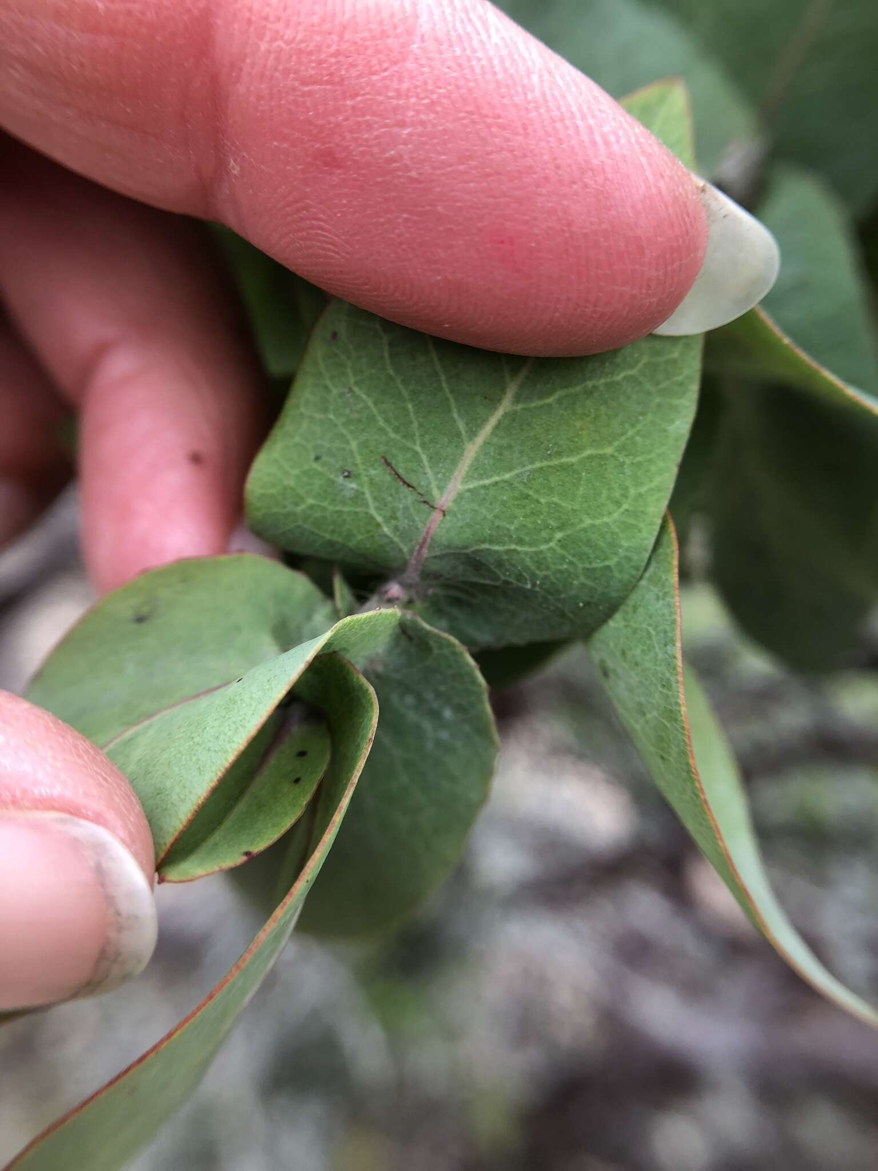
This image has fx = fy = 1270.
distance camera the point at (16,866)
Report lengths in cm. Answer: ~7.7 centimeters
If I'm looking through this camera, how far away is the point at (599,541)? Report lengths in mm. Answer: ~84 millimeters
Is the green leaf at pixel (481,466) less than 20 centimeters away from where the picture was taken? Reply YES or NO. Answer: YES
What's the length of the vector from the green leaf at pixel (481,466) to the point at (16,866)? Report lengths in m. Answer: ~0.039 meters
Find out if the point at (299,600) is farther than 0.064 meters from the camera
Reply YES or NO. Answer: YES
